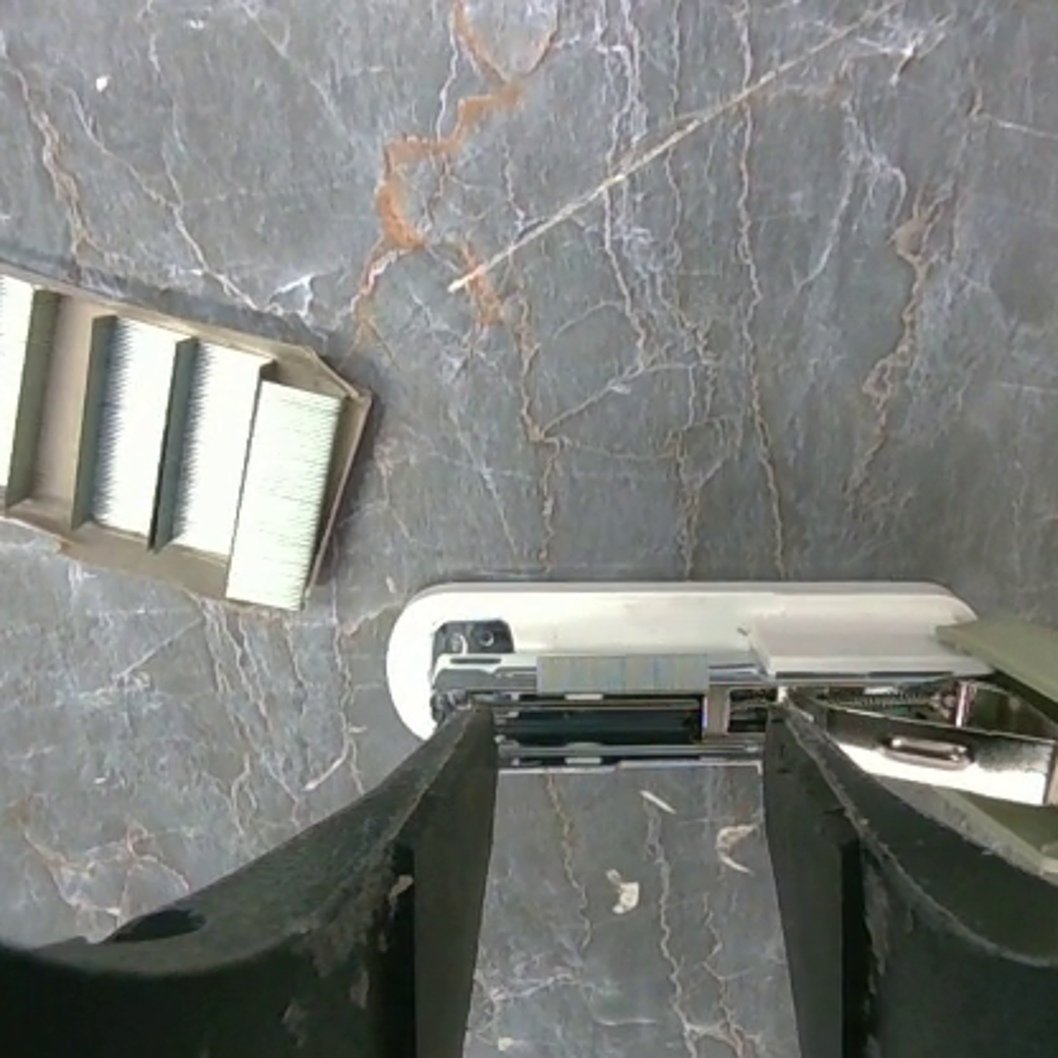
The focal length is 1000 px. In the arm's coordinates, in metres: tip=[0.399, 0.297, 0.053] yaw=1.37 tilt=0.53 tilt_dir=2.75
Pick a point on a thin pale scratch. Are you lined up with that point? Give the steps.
Thin pale scratch: at (693, 125)
Spot straight below the gripper: (619, 705)
Gap right in the picture ≈ 0.015 m
Gap up in the picture ≈ 0.087 m
Picture right, in the arm's axes = (cos(yaw), sin(yaw)) = (cos(1.37), sin(1.37)) = (0.199, 0.980)
Picture up, in the arm's axes = (-sin(yaw), cos(yaw)) = (-0.980, 0.199)
Move = gap right * picture right + gap up * picture up = 0.015 * (0.199, 0.980) + 0.087 * (-0.980, 0.199) = (-0.082, 0.032) m
Target = tip + move = (0.399, 0.297) + (-0.082, 0.032) = (0.317, 0.329) m
Length of the move = sqrt((-0.082)^2 + 0.032^2) = 0.088 m
Lined up (within 0.02 m)? 0.088 >= 0.02, so no
